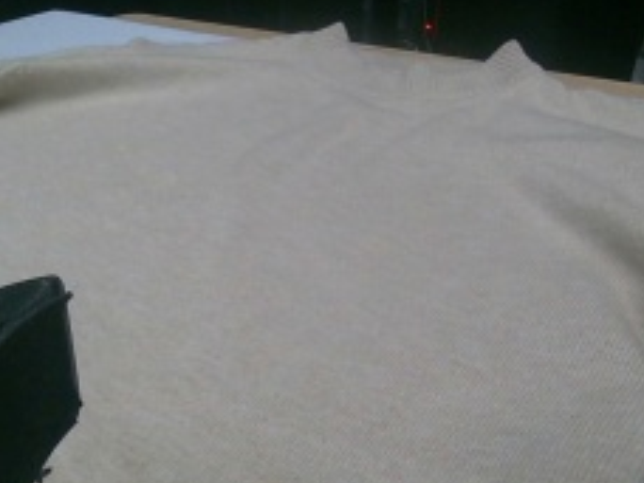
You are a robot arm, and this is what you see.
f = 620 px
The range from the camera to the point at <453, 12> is 74.5 inches.
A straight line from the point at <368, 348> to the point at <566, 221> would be 4.3 inches long.
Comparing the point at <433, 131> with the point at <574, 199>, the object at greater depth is the point at <433, 131>.
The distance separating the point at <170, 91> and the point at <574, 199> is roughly 10.5 inches.
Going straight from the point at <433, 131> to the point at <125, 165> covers 6.4 inches.
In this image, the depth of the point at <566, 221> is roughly 9.8 inches.
